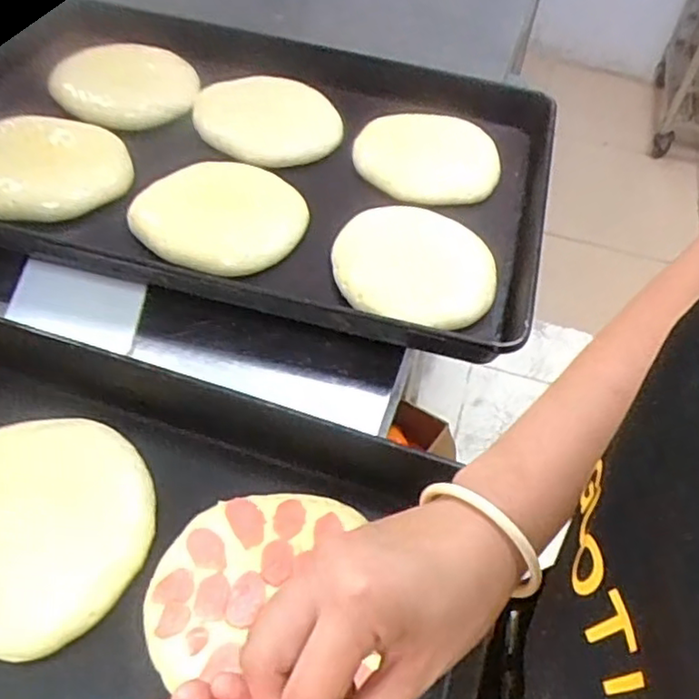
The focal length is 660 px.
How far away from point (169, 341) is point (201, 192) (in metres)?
0.144

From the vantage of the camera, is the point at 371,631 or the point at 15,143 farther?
the point at 15,143

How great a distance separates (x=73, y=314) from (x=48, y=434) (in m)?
0.136

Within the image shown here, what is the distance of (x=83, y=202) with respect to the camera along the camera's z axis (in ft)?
1.965

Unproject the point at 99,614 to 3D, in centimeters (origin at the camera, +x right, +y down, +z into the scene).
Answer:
(-14.5, 15.4, 39.0)

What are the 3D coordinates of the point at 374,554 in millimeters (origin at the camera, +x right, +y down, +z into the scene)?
(9, 74, 238)

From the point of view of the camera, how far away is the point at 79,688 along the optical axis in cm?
37.3

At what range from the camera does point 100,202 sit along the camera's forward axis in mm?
601

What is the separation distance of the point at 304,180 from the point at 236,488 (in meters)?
0.335

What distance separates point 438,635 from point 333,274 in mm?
382

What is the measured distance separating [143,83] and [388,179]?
0.288m

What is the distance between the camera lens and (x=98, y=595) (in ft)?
1.291

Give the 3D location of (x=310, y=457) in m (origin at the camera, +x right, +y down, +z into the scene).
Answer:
(-0.026, 0.074, 0.449)

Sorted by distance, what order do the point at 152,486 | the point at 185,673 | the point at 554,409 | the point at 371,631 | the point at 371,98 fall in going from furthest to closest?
the point at 371,98, the point at 152,486, the point at 185,673, the point at 554,409, the point at 371,631

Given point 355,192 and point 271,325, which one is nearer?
point 271,325

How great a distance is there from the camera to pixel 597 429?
0.271 metres

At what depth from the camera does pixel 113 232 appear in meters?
0.571

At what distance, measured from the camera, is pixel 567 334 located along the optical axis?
1.754 m

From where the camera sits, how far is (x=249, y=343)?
21.29 inches

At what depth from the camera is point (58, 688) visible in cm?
37.2

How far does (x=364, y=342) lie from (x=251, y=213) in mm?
165

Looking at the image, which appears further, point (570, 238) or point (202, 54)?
point (570, 238)

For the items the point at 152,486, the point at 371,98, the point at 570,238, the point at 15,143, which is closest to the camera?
the point at 152,486
